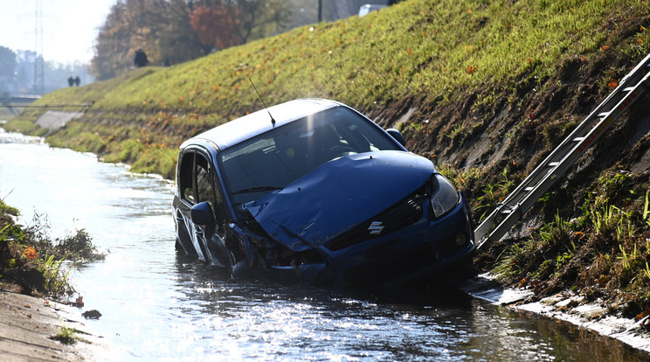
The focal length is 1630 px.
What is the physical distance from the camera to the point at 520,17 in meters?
28.3

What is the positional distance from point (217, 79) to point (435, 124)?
139 feet

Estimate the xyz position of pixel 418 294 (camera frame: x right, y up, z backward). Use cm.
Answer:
(78, -95, -1369)

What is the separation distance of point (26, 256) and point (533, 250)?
189 inches

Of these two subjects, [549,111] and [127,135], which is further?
[127,135]

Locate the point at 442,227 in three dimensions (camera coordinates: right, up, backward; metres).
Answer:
(0.95, -0.38, -13.23)

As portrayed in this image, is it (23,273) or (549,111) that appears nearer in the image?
(23,273)

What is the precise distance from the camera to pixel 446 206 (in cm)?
1362

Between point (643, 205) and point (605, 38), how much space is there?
291 inches

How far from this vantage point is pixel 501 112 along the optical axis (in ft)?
70.1

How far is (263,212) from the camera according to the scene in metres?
14.0

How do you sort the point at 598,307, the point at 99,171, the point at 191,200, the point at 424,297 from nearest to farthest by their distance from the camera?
the point at 598,307
the point at 424,297
the point at 191,200
the point at 99,171

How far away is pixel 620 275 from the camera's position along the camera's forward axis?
37.1 feet

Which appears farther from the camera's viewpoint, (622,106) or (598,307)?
(622,106)

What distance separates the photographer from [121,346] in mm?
10931

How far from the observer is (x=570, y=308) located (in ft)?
38.0

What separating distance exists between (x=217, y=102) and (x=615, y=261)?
150 feet

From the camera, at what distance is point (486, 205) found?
1736cm

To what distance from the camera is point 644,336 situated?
982cm

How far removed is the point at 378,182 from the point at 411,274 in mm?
960

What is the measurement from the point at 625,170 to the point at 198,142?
486 cm

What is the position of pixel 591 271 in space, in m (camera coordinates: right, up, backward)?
(1.97, -0.67, -12.05)

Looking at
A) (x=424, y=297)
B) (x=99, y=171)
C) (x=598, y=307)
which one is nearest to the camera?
(x=598, y=307)
